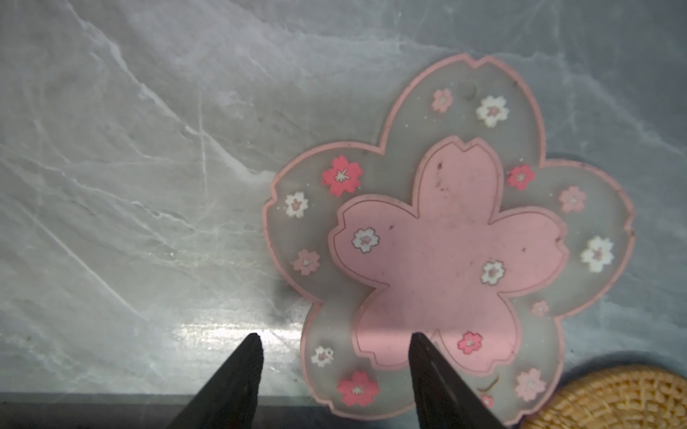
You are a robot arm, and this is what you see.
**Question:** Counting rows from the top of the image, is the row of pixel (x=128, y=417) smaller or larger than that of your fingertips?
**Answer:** The row number is larger for pixel (x=128, y=417).

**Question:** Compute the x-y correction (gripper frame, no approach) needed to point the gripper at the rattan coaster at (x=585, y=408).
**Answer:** Just 11.8 centimetres to the right and 4.2 centimetres down.

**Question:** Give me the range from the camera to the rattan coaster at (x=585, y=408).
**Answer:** Close to 11.4 centimetres.

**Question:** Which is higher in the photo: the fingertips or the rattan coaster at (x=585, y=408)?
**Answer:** In the photo, the fingertips appear higher than the rattan coaster at (x=585, y=408).

